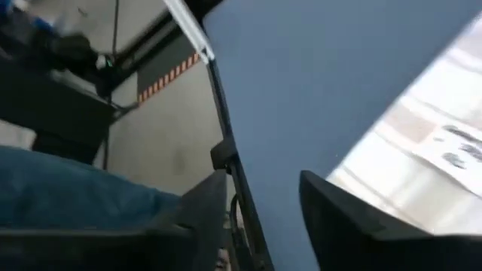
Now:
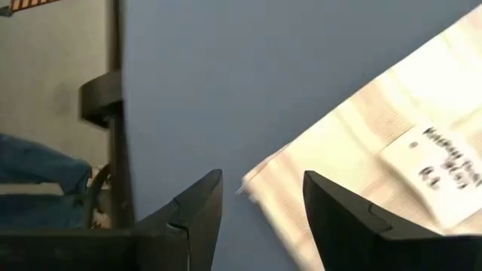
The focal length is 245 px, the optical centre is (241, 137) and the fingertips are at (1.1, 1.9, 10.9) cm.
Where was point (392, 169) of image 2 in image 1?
[427, 162]
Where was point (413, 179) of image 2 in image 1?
[440, 165]
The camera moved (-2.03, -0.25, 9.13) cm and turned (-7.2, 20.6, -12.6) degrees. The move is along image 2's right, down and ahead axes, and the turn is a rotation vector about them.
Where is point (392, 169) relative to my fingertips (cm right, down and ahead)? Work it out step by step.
Same point in image 1: (427, 162)
Lens distortion: small
Corrected for the turn = (427, 162) rotated by (7.2, -20.6, 12.6) degrees = (309, 154)
Disparity in x = 309 - 392 = -83 px
Pixels from centre = 309 - 241 = 68 px
Depth = (focal length · move right - pixels from centre · move ahead) / disparity = (245 · (-2.03) - 68 · 9.13) / (-83) = (-497.35 - 620.84) / (-83) = -1118.19 / (-83) = 13.5 cm
Right of the camera = (x - centre x) · depth / focal length = (392 - 241) · 13.5 / 245 = 8.3 cm
Down from the camera = (y - centre y) · depth / focal length = (169 - 137) · 13.5 / 245 = 1.8 cm
Offset = (right, down, depth) - fingertips = (8.3, 1.8, 13.5) - (1.1, 1.9, 10.9) = (7.2, -0.1, 2.6) cm
Would the fingertips close on that exact spot? no
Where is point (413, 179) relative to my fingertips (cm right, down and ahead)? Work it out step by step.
Same point in image 1: (440, 165)
Lens distortion: small
Corrected for the turn = (440, 165) rotated by (7.2, -20.6, 12.6) degrees = (317, 158)
Disparity in x = 317 - 413 = -96 px
Pixels from centre = 317 - 241 = 76 px
Depth = (focal length · move right - pixels from centre · move ahead) / disparity = (245 · (-2.03) - 76 · 9.13) / (-96) = (-497.35 - 693.88) / (-96) = -1191.23 / (-96) = 12.4 cm
Right of the camera = (x - centre x) · depth / focal length = (413 - 241) · 12.4 / 245 = 8.7 cm
Down from the camera = (y - centre y) · depth / focal length = (179 - 137) · 12.4 / 245 = 2.1 cm
Offset = (right, down, depth) - fingertips = (8.7, 2.1, 12.4) - (1.1, 1.9, 10.9) = (7.6, 0.2, 1.5) cm
Would the fingertips close on that exact spot? no
